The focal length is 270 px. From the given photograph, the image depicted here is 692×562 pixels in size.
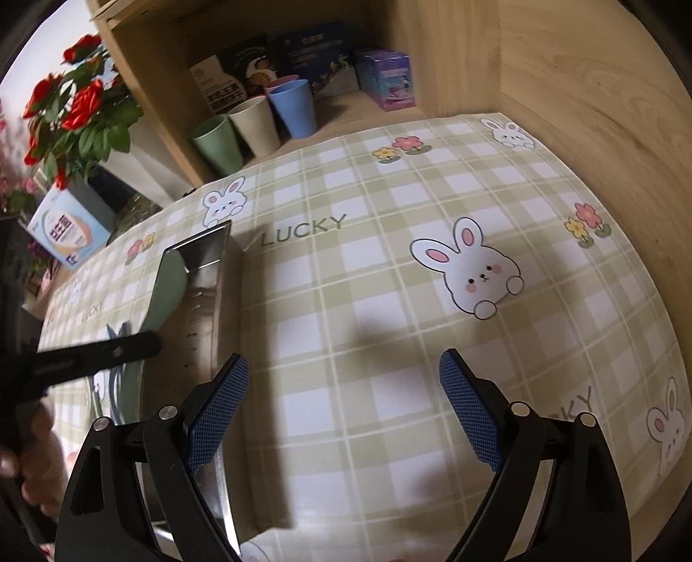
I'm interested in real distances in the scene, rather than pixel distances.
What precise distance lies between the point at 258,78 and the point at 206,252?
416mm

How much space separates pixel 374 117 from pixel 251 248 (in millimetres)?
352

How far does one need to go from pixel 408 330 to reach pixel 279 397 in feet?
0.35

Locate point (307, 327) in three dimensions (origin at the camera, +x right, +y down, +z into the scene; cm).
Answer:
(-2.7, 3.2, 20.9)

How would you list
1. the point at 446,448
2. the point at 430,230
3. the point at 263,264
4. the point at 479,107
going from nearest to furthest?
the point at 446,448
the point at 430,230
the point at 263,264
the point at 479,107

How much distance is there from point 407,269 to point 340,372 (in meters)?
0.10

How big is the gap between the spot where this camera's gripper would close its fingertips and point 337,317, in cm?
8.0

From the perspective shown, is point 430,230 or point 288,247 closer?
point 430,230

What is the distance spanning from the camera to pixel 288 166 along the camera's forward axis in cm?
34.6

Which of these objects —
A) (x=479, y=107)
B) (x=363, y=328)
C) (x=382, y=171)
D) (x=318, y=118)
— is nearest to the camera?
(x=363, y=328)

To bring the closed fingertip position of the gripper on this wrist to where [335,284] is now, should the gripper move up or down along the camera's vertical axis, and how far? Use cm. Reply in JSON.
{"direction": "up", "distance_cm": 3.9}

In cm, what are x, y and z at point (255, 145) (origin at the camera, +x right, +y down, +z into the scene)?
(-15.2, -25.0, 40.9)

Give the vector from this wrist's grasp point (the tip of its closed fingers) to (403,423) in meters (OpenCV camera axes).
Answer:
(0.039, 0.052, 0.027)

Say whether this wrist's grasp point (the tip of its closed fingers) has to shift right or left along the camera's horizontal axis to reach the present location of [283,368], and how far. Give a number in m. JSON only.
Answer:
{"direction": "left", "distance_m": 0.046}

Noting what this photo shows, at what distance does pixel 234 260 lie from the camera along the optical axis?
0.788 feet

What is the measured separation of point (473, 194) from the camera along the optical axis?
24.4 cm

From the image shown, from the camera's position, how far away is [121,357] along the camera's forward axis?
0.12 metres

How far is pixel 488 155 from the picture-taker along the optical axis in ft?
0.90

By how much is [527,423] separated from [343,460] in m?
0.13

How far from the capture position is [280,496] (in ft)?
0.47

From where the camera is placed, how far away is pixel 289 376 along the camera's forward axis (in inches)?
7.50

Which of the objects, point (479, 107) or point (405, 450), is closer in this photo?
point (405, 450)

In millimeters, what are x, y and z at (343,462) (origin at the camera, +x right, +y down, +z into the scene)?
(1, 116, 150)

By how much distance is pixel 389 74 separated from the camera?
0.36 m

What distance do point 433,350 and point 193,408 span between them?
154 mm

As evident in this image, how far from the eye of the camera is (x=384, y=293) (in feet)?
0.69

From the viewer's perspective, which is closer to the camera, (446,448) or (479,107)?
(446,448)
